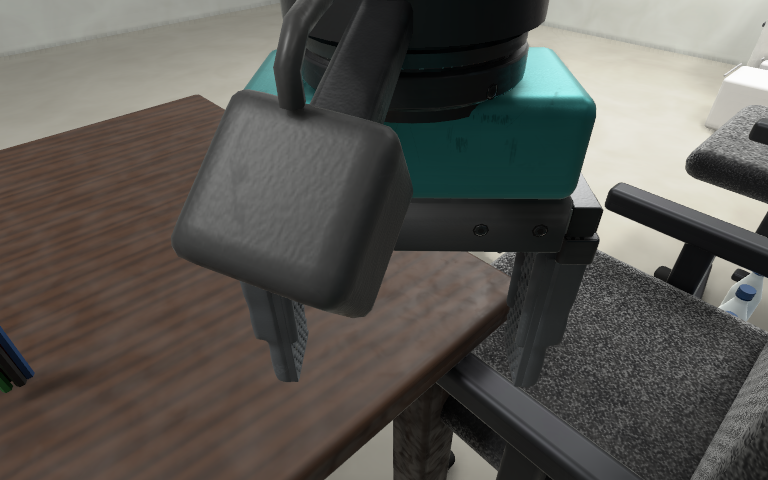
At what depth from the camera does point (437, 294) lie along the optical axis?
60.4cm

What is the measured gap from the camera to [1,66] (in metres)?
3.67

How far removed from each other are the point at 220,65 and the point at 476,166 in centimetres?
393.2

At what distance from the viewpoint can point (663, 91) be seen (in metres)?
3.07

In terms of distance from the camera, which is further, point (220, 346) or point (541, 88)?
point (220, 346)

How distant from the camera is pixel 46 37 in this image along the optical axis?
13.124ft

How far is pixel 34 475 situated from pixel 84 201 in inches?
19.19

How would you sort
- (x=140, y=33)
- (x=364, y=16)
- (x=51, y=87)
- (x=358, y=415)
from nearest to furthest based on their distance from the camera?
1. (x=364, y=16)
2. (x=358, y=415)
3. (x=51, y=87)
4. (x=140, y=33)

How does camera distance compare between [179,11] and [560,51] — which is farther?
[179,11]

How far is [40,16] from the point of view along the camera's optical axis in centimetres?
391.2

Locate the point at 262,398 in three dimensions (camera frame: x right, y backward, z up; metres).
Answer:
(-0.126, -0.489, -0.164)

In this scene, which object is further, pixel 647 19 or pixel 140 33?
pixel 140 33

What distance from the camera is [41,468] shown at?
43.5cm

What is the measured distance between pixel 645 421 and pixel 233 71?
11.582 ft

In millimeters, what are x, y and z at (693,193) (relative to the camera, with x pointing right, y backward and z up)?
(1388, -2123, 209)

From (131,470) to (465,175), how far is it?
1.493 ft

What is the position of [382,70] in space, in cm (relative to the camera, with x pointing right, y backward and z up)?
(0.0, -8.2, 2.9)

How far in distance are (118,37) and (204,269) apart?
4.60 m

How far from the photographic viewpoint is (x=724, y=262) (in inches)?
69.10

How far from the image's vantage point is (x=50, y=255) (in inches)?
26.67

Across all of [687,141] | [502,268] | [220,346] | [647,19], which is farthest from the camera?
[647,19]

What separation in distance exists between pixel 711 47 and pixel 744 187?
3.00m

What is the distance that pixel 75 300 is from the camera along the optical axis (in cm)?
60.5
